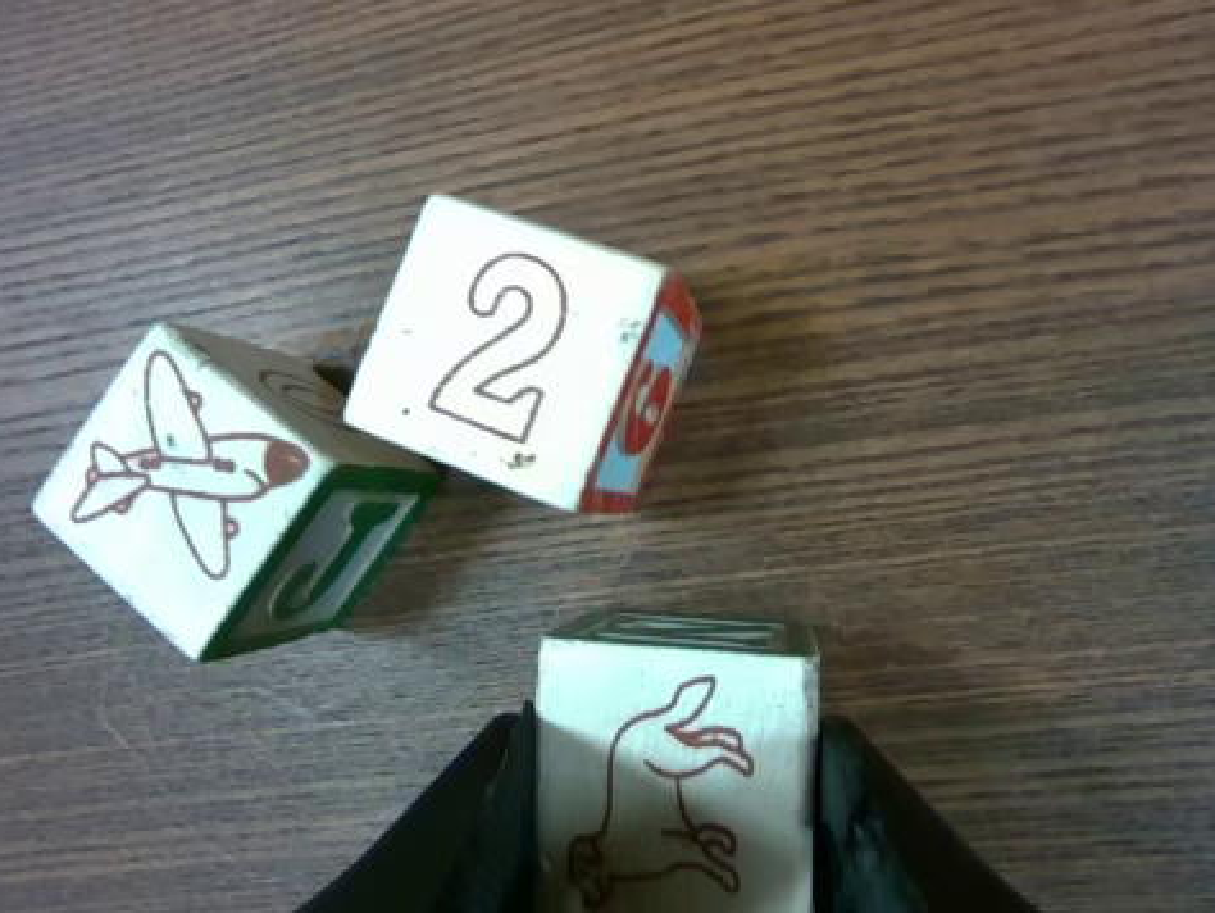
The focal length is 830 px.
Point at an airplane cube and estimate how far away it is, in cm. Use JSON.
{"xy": [234, 506], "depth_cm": 9.5}
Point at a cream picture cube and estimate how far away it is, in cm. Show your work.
Pixel: (677, 696)
Endpoints: (539, 762), (813, 762)
Span in pixels = 813 - 539 = 274 px
True span ~ 2.8 cm
Depth = focal length * true span / span in pixels = 830 * 2.8 / 274 = 8.5 cm
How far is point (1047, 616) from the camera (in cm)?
10.9
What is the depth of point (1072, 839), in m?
0.11
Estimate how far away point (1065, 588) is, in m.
0.11
